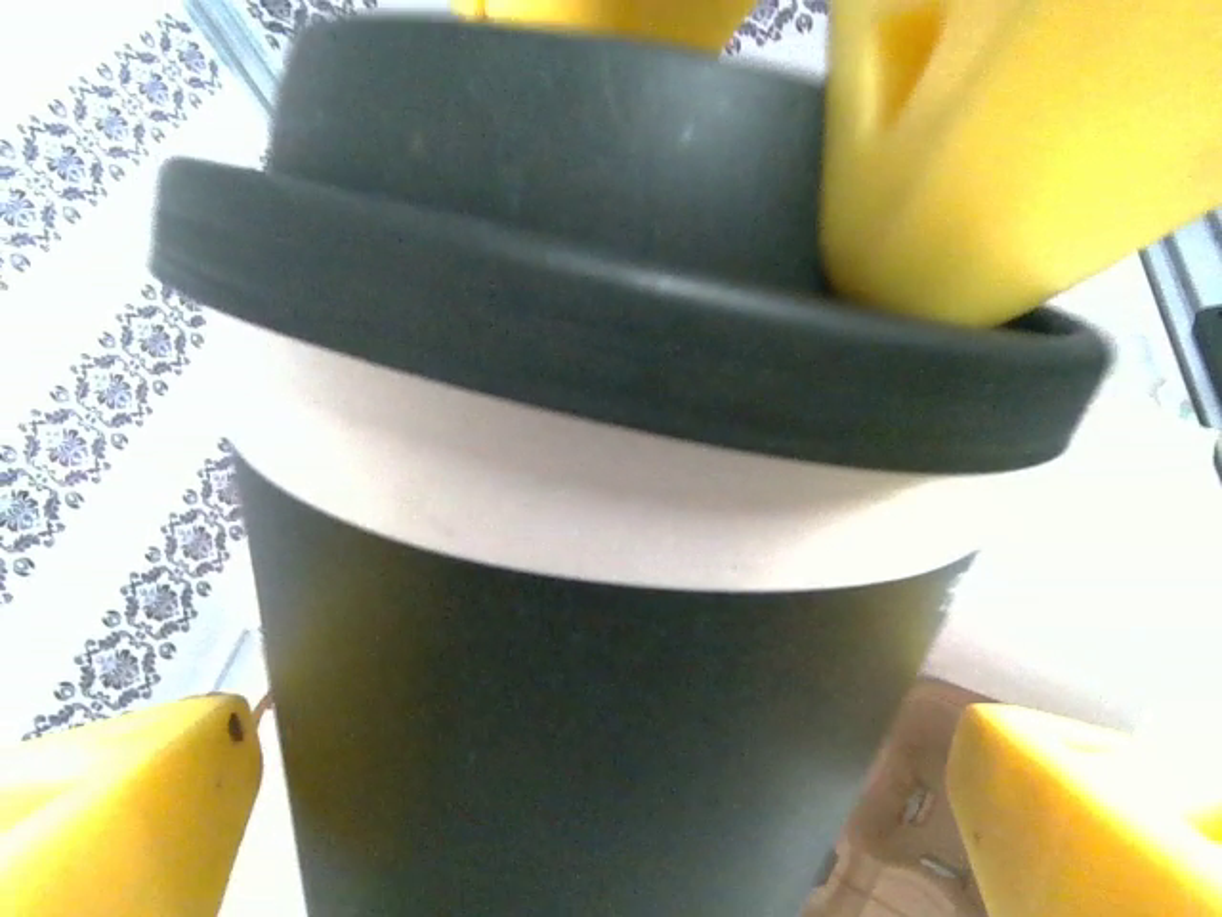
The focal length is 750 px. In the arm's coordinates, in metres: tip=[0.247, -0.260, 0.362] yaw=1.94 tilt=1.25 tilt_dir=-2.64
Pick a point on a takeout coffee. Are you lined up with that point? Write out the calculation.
Takeout coffee: at (590, 746)
Where the gripper would land, going straight down: (604, 739)
Gap right in the picture ≈ 0.009 m
Gap up in the picture ≈ -0.014 m
Picture right, in the arm's axes = (cos(yaw), sin(yaw)) = (cos(1.94), sin(1.94)) = (-0.361, 0.933)
Picture up, in the arm's axes = (-sin(yaw), cos(yaw)) = (-0.933, -0.361)
Move = gap right · picture right + gap up · picture up = 0.009 · (-0.361, 0.933) + (-0.014) · (-0.933, -0.361) = (0.010, 0.013) m
Target = tip + move = (0.247, -0.260) + (0.010, 0.013) = (0.257, -0.247) m
Length of the move = √(0.010² + 0.013²) = 0.016 m
Lined up (within 0.02 m)? 0.016 < 0.02, so yes
